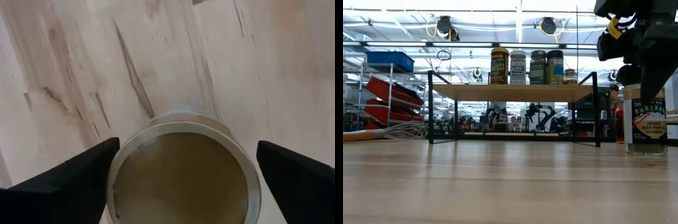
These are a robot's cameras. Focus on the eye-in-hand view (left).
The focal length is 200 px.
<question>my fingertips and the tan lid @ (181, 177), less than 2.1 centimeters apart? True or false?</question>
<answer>False</answer>
